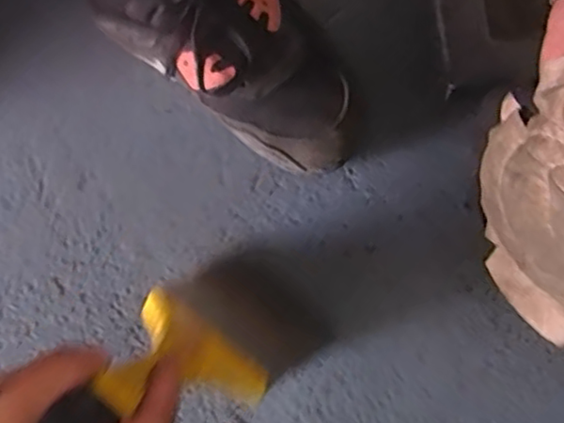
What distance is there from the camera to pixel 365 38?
540mm

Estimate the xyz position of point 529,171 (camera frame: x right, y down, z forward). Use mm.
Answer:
(111, -18, 285)

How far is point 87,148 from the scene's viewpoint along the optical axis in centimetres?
53.4

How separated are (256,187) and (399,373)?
0.18 meters

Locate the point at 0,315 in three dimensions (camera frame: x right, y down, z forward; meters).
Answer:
(-0.213, 0.078, 0.507)

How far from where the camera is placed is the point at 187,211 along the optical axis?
51.4 cm

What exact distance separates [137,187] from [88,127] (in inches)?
2.72

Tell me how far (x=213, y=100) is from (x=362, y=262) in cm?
16.5

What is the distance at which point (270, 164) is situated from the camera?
514 mm

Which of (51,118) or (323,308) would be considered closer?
(323,308)

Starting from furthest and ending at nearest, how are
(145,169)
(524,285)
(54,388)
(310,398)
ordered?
(145,169)
(310,398)
(524,285)
(54,388)

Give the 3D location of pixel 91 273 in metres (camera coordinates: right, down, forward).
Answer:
(-0.145, 0.047, 0.508)

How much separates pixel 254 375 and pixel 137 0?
258 mm

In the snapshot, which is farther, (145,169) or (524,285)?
(145,169)

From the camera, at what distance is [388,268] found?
0.49m

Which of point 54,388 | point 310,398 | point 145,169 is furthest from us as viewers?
point 145,169

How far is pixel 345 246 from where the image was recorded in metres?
0.50

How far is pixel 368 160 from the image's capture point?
508 millimetres

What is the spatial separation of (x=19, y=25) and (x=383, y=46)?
316mm

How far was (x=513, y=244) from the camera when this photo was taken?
0.33 metres

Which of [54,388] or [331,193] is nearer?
[54,388]

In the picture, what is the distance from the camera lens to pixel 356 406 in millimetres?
465

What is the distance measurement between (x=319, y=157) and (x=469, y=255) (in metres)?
0.13
